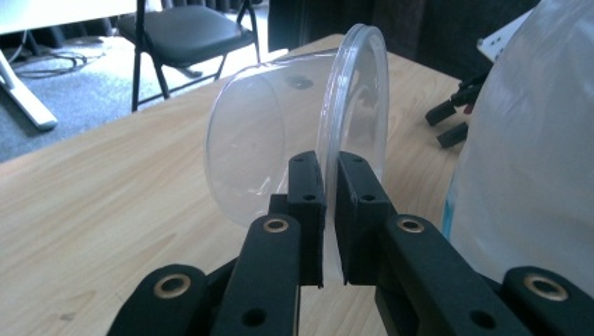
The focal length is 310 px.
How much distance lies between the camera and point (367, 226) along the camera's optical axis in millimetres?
79

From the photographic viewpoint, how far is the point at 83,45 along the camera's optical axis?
1.76m

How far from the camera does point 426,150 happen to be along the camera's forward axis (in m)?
0.41

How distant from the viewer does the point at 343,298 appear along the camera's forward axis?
0.25 meters

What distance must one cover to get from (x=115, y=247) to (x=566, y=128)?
1.019ft

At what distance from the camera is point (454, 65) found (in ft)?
4.18

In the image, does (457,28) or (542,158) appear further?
(457,28)

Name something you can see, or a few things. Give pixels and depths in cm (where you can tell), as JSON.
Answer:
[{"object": "bag", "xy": [531, 161], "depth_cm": 13.9}, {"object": "cup", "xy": [259, 132]}]

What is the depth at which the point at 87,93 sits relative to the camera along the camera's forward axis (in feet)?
4.77

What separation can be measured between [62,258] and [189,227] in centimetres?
10.2

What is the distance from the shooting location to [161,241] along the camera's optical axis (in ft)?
0.89

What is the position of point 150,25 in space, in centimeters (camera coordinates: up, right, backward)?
(47.4, -48.5, -100.2)

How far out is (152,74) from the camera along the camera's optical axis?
1.54 meters

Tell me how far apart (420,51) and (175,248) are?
4.578 feet

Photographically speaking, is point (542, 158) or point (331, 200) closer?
point (331, 200)

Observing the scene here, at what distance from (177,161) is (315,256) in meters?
0.30

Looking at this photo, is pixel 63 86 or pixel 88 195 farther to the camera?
pixel 63 86

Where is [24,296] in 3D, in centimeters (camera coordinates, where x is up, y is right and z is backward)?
(-9.5, -20.3, -22.6)
